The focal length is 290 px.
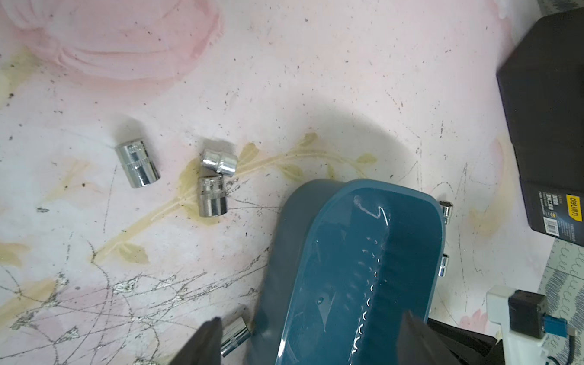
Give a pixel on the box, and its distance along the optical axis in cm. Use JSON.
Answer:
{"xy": [352, 278], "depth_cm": 31.2}

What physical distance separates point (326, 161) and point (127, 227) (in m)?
0.16

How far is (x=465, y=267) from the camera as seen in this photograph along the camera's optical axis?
43.9cm

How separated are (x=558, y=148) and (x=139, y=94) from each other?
512 mm

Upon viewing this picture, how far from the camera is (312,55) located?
24.4cm

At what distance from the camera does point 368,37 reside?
26.9 centimetres

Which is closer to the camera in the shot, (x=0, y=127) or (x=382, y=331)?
(x=0, y=127)

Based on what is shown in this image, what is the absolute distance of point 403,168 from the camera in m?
0.33

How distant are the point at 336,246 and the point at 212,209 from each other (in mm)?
138

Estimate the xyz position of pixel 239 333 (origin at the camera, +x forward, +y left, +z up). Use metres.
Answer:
(0.243, 0.041, -0.113)

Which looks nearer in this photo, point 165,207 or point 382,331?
point 165,207

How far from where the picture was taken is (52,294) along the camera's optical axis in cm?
18.9

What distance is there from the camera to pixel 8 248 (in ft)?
0.57

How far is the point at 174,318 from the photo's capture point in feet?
0.75

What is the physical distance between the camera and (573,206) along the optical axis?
427 millimetres

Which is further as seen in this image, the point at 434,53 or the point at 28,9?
the point at 434,53

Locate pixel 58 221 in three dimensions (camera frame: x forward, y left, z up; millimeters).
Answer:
(183, 137, -21)

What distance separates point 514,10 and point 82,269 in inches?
22.05
